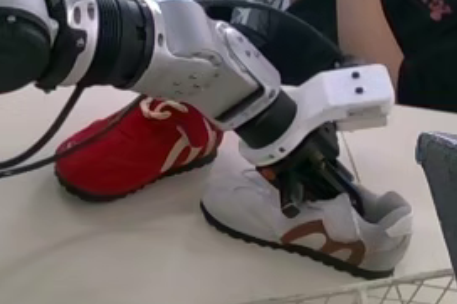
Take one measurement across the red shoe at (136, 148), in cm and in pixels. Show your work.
Real size ≈ 5.9 cm
Endpoints: (124, 116), (150, 182)
Size in the image = √((150 − 124)² + (182 − 116)²) = 71 px
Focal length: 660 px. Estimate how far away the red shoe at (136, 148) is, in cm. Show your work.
Distance = focal length × real size / size in the image = 660 × 5.9 / 71 = 54.8 cm
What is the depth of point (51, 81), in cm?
37.9
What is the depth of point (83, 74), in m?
0.388
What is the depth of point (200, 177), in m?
0.575
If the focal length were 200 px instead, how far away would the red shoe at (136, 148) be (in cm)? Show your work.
Distance = focal length × real size / size in the image = 200 × 5.9 / 71 = 16.6 cm
